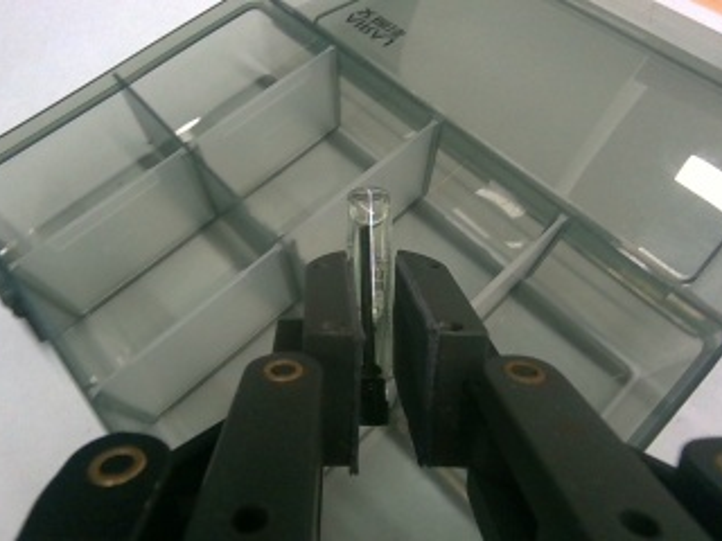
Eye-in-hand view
**Give me the depth of the organizer box lid at column 639, row 170. Measure in mm. A rough figure will do.**
201

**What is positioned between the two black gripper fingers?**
A small clear cylindrical object is between the gripper fingers.

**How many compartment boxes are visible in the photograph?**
There is one compartment box visible.

**does pixel column 407, row 131 exceed 300 mm in distance from the camera
Yes or no?**
No.

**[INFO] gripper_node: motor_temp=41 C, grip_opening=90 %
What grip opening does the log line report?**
90 %

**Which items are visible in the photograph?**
The photograph shows a black gripper, a small clear cylindrical object, and a transparent compartment box with its lid open on a white surface.

